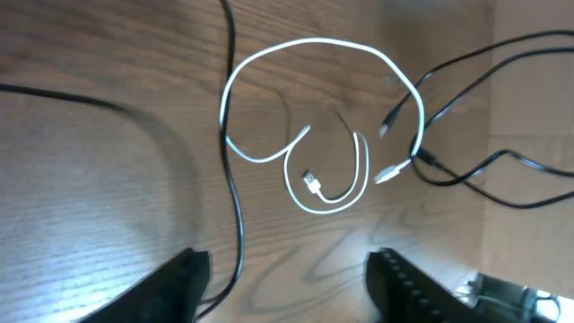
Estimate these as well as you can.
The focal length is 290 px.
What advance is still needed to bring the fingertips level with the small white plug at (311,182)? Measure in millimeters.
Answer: About 252 mm.
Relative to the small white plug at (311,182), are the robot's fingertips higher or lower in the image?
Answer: Lower.
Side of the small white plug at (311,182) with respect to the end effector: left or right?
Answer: Right!
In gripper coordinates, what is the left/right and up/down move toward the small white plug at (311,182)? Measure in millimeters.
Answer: Right 29 mm, down 115 mm.
